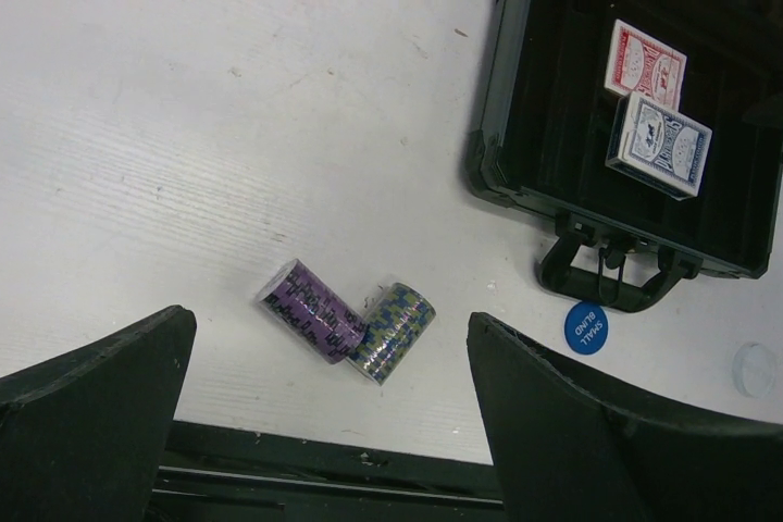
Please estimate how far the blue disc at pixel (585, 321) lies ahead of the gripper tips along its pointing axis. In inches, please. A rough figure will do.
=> Measured along the approach axis, the fingertips are short of the blue disc at pixel (585, 321) by 6 inches.
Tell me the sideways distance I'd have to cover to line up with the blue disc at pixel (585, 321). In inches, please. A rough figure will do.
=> The lateral offset of the blue disc at pixel (585, 321) from the gripper fingertips is 9 inches right.
